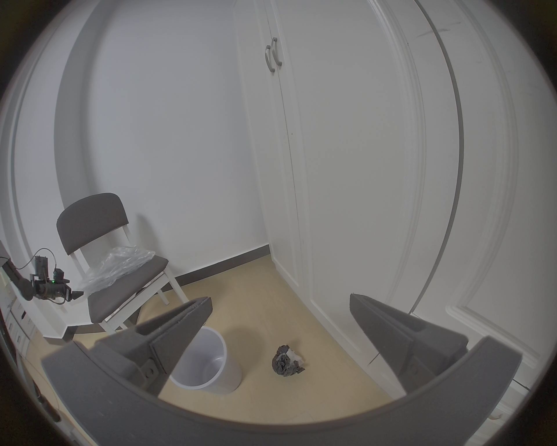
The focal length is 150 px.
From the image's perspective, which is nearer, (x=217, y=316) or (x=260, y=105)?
(x=260, y=105)

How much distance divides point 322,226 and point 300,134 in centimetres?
25.2

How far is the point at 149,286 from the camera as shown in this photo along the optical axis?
43.5 centimetres

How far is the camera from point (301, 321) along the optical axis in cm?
65.7

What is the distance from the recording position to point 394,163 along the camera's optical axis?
0.179 meters

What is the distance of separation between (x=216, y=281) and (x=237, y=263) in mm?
212

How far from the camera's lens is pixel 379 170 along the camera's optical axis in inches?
8.13

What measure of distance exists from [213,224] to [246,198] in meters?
0.283

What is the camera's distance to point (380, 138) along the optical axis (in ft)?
0.606

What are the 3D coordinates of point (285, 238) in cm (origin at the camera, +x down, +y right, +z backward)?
(6.5, 3.0, -67.5)

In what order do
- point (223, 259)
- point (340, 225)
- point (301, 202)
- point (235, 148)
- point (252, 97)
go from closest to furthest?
point (340, 225)
point (301, 202)
point (252, 97)
point (235, 148)
point (223, 259)

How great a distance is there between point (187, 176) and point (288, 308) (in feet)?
3.161

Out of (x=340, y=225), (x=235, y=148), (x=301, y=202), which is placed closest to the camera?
(x=340, y=225)

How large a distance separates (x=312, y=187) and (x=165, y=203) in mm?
884

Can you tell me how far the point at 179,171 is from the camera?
2.523 feet

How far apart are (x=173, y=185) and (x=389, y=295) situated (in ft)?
3.555

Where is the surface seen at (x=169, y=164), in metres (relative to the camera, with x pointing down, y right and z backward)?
(-0.354, -0.645, -0.731)

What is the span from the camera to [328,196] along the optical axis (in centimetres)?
34.2

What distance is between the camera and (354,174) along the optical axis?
0.256 m

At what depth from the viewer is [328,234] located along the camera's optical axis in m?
0.385

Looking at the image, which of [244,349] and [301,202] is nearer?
[301,202]

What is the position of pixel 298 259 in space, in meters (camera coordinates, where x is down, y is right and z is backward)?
(0.147, 0.083, -0.608)

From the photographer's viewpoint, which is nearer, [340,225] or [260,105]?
[340,225]
